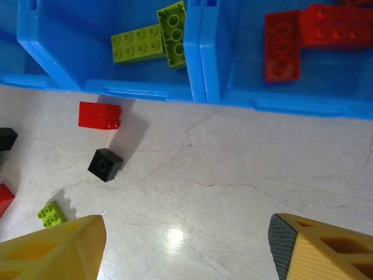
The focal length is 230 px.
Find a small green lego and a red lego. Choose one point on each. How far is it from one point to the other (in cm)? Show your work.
Small green lego: at (52, 214), depth ≈ 33.6 cm
Red lego: at (100, 115), depth ≈ 27.6 cm
Difference in the image plane ≈ 16.8 cm
Depth difference = 33.6 - 27.6 = 6.0 cm
Distance = sqrt(difference in the image plane^2 + depth difference^2) = sqrt(16.8^2 + 6.0^2) = 17.8 cm
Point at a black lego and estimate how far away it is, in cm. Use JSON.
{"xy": [105, 164], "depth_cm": 28.9}
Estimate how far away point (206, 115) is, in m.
0.272
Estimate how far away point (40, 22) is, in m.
0.195
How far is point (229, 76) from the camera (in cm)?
24.8
